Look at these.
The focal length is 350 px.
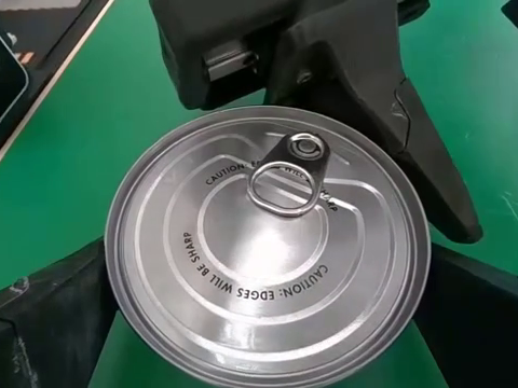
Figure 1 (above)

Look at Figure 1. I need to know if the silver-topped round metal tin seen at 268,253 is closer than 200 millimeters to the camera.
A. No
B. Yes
B.
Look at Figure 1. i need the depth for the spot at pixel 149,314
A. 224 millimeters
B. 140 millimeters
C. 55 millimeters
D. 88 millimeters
D.
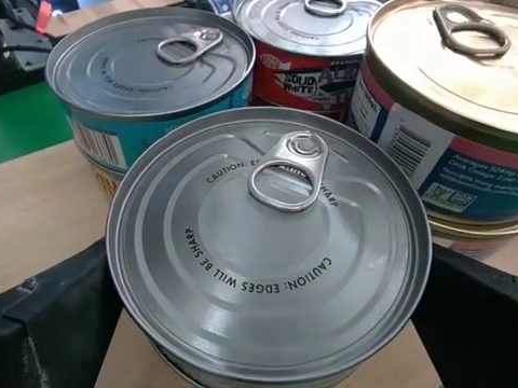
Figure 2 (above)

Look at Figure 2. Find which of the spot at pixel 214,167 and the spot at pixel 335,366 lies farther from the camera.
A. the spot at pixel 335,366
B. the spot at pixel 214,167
B.
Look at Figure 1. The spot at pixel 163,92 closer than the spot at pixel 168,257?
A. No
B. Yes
A.
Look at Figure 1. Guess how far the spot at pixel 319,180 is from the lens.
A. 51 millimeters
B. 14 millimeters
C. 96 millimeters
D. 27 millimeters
C.
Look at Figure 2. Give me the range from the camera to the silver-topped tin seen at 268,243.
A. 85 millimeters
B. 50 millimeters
A.
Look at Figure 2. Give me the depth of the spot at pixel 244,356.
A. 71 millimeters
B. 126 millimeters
A.
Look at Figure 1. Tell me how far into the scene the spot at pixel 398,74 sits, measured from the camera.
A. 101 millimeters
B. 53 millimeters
A.
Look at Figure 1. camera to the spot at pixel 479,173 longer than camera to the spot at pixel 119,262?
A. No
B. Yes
B.
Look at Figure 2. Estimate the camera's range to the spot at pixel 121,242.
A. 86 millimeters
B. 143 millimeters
A.
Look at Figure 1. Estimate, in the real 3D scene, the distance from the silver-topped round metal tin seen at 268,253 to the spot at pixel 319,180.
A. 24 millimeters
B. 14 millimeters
A.
